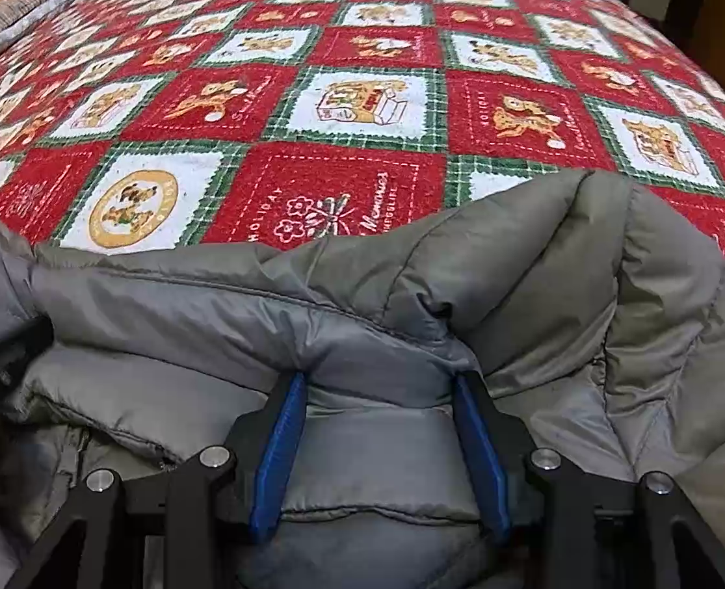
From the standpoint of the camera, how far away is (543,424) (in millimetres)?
114

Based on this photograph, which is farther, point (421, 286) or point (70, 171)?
point (70, 171)

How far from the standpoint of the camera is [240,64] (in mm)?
270

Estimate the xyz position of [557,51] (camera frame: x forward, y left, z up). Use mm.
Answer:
(300, -186, 232)

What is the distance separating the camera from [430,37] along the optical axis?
0.297 m

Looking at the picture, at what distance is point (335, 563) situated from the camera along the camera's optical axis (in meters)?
0.083

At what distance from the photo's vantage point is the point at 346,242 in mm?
127

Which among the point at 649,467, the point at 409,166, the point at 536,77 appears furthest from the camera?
the point at 536,77

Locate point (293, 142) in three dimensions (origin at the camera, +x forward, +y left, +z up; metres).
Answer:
(0.206, 0.038, 0.083)

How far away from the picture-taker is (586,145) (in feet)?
0.684

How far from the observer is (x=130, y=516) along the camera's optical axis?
0.210 feet

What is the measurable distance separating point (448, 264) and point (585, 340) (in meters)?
0.060

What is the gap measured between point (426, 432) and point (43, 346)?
5.68 inches

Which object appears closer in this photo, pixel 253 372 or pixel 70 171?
pixel 253 372

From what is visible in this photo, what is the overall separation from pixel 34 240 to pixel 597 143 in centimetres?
34.4

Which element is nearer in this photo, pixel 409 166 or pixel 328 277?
pixel 328 277

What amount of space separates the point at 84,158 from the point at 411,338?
0.242m

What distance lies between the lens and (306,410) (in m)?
0.117

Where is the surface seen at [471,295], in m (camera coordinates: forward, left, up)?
(0.115, -0.032, 0.000)

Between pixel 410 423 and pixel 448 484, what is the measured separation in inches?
0.94

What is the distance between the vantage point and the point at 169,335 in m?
0.120

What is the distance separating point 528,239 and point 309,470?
9.5 centimetres

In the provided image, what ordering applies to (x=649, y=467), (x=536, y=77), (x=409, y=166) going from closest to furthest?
(x=649, y=467), (x=409, y=166), (x=536, y=77)
